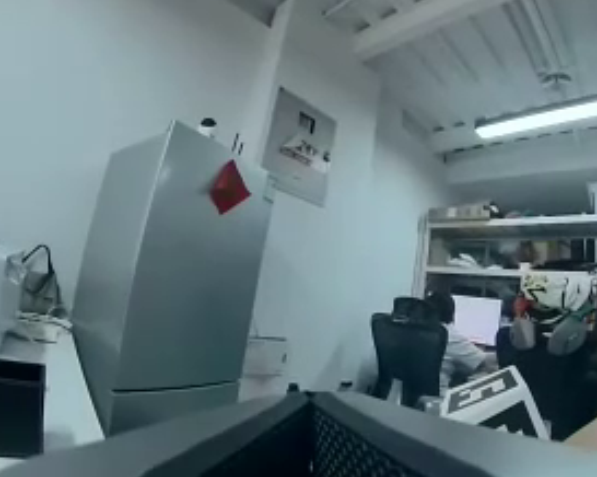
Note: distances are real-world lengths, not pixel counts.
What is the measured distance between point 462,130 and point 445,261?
4.617 ft

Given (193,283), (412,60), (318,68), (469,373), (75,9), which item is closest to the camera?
(193,283)

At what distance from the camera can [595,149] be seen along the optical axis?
2.413 meters

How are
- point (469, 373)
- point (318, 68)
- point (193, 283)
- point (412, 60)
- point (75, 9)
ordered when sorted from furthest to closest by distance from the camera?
point (412, 60)
point (318, 68)
point (469, 373)
point (75, 9)
point (193, 283)

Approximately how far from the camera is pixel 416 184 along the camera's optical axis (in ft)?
10.311

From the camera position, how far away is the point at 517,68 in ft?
6.891

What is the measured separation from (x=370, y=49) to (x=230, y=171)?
1.628m

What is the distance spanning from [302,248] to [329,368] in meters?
0.805

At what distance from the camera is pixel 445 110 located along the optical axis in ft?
9.552

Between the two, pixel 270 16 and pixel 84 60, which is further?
pixel 270 16

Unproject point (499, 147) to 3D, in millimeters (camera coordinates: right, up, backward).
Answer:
(2195, 997, -3186)

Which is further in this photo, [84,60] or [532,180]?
[532,180]

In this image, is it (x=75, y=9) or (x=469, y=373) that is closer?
(x=75, y=9)

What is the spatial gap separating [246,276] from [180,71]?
48.00 inches

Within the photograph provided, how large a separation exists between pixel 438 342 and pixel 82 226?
183.3cm

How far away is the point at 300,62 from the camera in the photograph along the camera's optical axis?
1.887 metres

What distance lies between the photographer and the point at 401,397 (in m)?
1.771

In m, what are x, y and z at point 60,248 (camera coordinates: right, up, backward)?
(-1.058, -0.045, -1.294)

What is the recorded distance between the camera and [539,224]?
7.715 ft

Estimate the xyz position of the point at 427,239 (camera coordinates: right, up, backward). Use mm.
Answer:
(1241, -12, -3038)

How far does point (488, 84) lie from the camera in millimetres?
2377

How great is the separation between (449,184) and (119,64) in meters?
3.442

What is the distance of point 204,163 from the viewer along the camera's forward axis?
1.070 m
